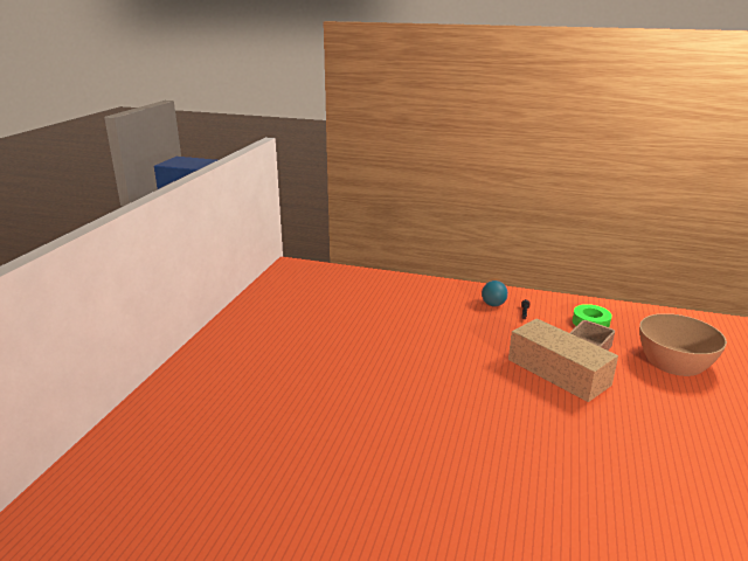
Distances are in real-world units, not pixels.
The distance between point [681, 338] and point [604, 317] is 11.4 centimetres.
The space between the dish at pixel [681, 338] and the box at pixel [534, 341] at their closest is 7.3 centimetres.
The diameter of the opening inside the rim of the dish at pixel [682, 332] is 11.0 centimetres.
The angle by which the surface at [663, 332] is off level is 66°.
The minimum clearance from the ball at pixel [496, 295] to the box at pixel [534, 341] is 11.5 centimetres.
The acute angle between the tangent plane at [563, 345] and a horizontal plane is 0°.
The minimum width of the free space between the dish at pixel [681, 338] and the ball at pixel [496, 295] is 21.4 centimetres.
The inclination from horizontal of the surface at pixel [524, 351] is 90°.
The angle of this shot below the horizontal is 26°.
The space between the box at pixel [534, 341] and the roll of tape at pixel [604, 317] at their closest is 10.3 centimetres.
